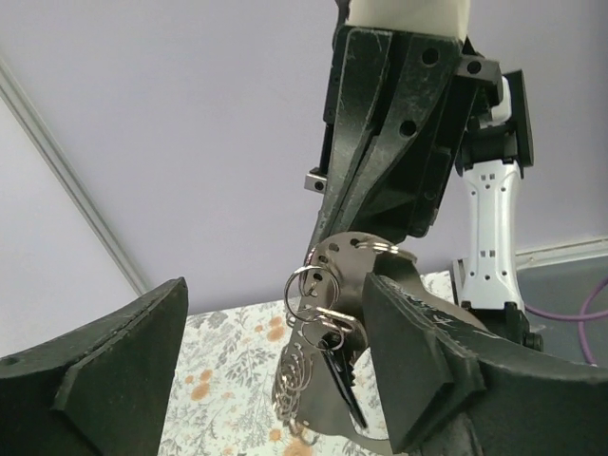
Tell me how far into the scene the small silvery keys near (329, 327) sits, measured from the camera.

6.6 inches

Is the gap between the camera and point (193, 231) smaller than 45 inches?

yes

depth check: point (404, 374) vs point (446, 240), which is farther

point (446, 240)

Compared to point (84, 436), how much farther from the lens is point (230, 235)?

32.3 inches

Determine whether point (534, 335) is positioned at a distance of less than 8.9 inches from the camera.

no

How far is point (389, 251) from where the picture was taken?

6.5 inches

